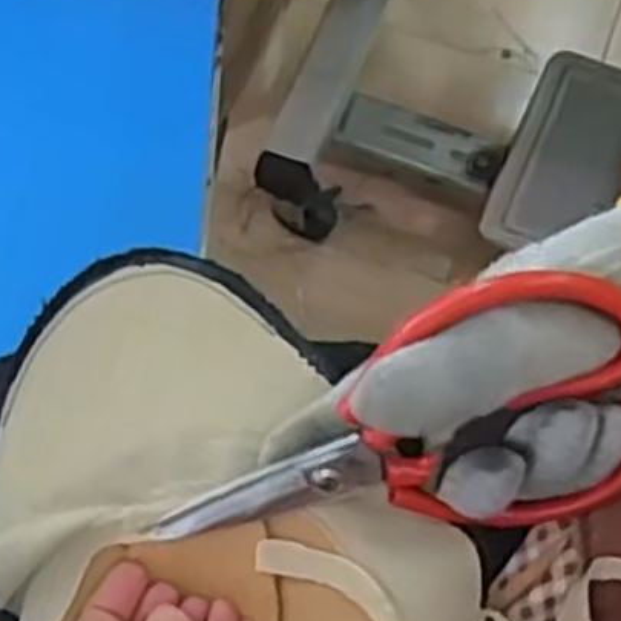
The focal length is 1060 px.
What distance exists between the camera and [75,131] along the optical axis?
724mm

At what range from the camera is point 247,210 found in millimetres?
1180

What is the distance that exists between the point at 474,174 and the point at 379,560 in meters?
0.810

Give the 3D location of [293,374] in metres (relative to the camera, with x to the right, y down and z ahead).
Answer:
(-0.007, 0.025, 0.417)

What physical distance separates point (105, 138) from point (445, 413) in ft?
1.468

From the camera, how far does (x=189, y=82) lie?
73.3 cm

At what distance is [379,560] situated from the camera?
0.388 metres

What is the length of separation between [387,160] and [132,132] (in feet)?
1.603

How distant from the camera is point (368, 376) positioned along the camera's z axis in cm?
35.1

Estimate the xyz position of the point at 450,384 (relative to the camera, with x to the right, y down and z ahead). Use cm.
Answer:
(4.4, 2.4, 35.0)

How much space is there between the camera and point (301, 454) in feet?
1.270

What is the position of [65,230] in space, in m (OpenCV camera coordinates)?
(-0.169, -0.055, 0.715)

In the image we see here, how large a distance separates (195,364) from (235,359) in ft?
0.052

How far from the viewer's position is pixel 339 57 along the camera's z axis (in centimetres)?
115.8

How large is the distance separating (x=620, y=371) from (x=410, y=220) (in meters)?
0.836

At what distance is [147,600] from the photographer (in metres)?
0.396

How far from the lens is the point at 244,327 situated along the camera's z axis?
417 mm
